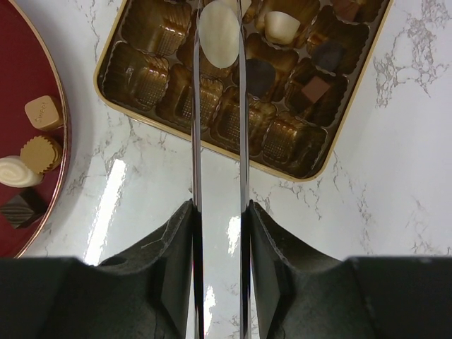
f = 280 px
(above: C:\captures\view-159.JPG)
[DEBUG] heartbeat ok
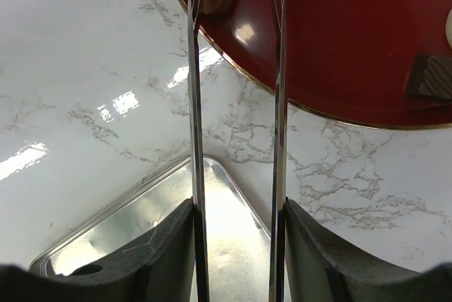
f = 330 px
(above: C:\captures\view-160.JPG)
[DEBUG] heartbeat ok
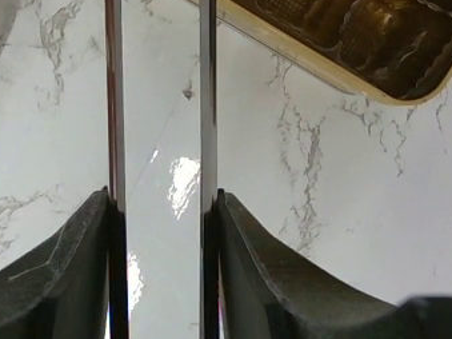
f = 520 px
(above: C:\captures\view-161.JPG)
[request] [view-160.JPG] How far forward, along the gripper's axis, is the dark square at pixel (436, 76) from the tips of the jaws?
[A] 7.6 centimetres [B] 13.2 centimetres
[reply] [A]
